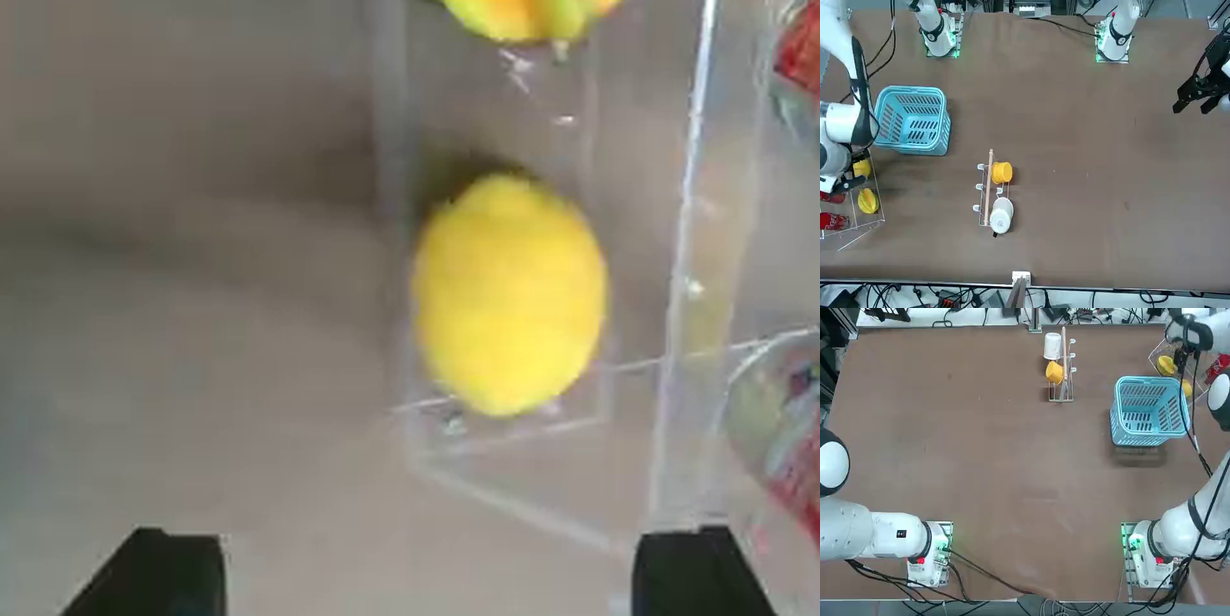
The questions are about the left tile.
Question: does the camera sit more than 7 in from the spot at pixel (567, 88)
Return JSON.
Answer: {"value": true}

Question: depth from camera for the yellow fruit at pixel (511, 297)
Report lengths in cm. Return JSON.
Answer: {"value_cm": 29.5}

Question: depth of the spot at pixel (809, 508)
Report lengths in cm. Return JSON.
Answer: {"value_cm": 26.8}

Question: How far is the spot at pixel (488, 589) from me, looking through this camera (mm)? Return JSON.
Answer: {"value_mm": 454}

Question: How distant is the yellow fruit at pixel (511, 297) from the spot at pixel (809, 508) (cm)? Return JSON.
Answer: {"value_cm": 10.6}

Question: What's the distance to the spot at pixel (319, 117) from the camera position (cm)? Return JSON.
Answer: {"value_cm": 31.0}

